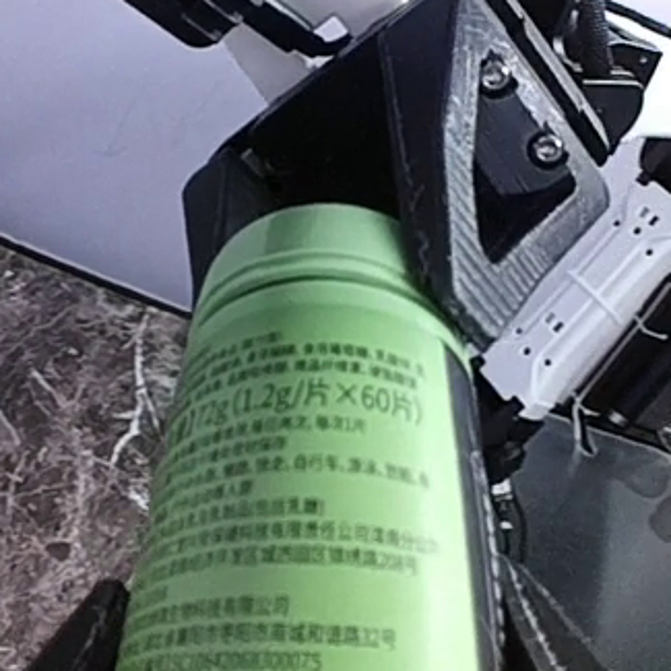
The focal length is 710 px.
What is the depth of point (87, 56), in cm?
62.8
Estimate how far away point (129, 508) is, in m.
0.47
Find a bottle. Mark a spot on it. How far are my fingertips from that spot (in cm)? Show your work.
Where the fingertips would meet: at (313, 608), depth: about 9.2 cm
Bottle: at (316, 585), depth: about 6.7 cm
Ahead = object depth - fingertip depth = 6.7 - 9.2 = -2.5 cm
Right of the fingertips: about 0.0 cm
Down from the fingertips: about -1.8 cm
Straight-line distance = sqrt(ahead^2 + right^2 + down^2) = sqrt((-2.5)^2 + 0.0^2 + (-1.8)^2) = 3.1 cm
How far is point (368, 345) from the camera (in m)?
0.09
